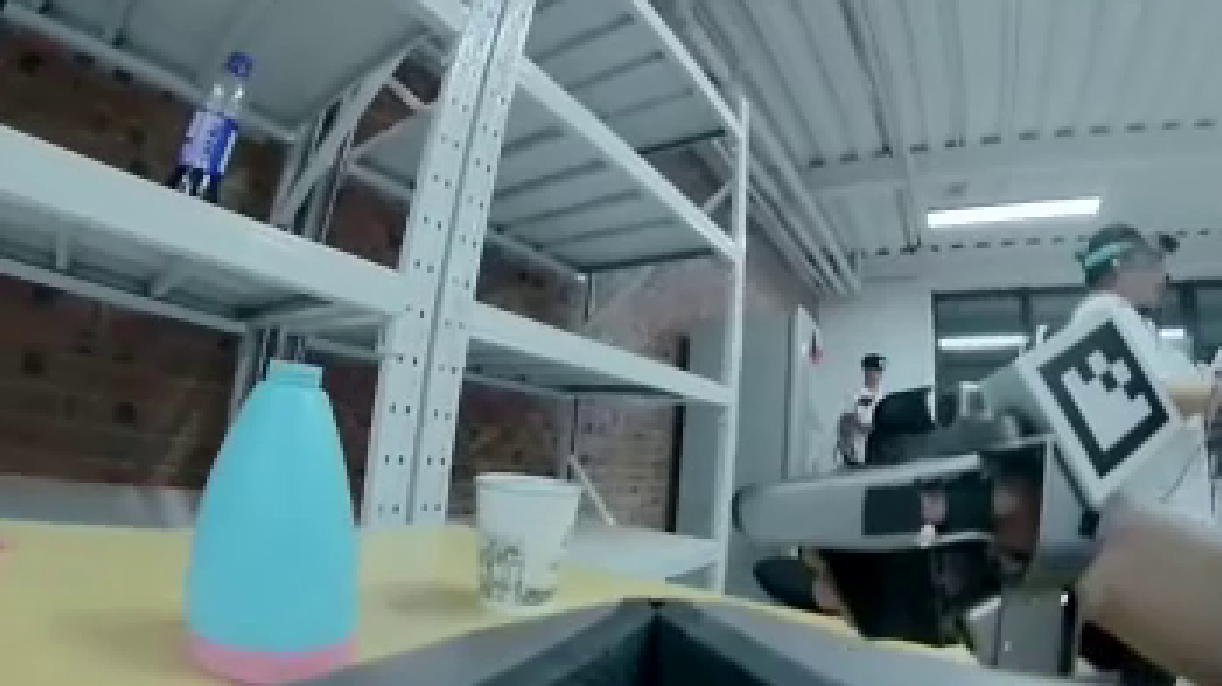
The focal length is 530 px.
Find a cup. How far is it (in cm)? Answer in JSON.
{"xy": [530, 512], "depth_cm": 34.1}
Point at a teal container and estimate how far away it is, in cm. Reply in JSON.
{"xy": [271, 544], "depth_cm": 19.0}
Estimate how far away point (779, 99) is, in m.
2.932
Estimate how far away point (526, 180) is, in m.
1.182
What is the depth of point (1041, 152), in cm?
283.7
